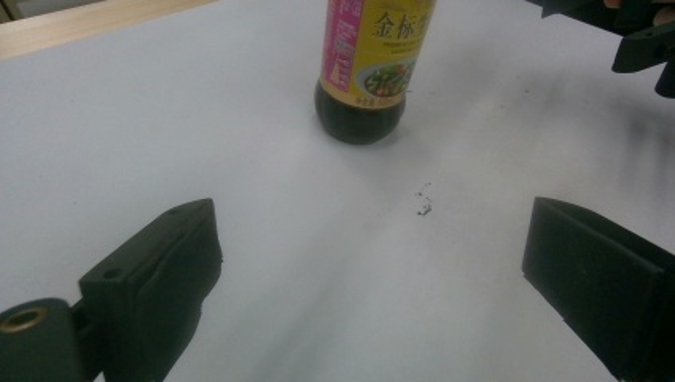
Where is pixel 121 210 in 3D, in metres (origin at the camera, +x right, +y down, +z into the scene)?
(-0.125, 0.012, 0.200)

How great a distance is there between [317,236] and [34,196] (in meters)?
0.165

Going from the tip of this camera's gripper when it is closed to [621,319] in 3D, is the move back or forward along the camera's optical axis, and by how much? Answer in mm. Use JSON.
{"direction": "back", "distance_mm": 47}

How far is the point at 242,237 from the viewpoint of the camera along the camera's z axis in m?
0.200

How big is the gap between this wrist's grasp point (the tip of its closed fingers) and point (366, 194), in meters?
0.121

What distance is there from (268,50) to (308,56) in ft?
0.124

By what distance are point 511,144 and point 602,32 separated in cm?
34.0

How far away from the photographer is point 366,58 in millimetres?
198

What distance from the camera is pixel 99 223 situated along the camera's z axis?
0.634ft

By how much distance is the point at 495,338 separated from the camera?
18.4 cm

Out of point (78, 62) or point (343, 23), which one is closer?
point (343, 23)

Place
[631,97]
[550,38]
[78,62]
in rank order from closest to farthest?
[78,62], [631,97], [550,38]

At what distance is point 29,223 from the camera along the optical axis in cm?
18.7

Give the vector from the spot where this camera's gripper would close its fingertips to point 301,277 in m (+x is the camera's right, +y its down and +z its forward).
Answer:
(-0.030, 0.042, 0.078)

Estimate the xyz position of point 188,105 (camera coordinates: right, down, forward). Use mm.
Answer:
(-112, -64, 261)

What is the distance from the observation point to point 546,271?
0.276 ft

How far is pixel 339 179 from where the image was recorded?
0.782 ft

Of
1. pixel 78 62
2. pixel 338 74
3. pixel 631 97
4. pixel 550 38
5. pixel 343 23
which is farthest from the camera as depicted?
pixel 550 38

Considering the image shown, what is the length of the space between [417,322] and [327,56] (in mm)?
165

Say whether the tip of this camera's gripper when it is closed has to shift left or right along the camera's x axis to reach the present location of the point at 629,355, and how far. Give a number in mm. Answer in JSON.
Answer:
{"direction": "right", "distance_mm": 44}

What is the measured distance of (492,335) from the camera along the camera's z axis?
0.607 ft

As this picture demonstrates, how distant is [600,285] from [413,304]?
12.8 cm

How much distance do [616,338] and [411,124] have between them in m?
0.235

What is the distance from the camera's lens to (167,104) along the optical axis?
10.21 inches

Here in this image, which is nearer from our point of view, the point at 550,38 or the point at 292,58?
the point at 292,58

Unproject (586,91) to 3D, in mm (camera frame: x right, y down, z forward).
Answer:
(269, -106, 367)
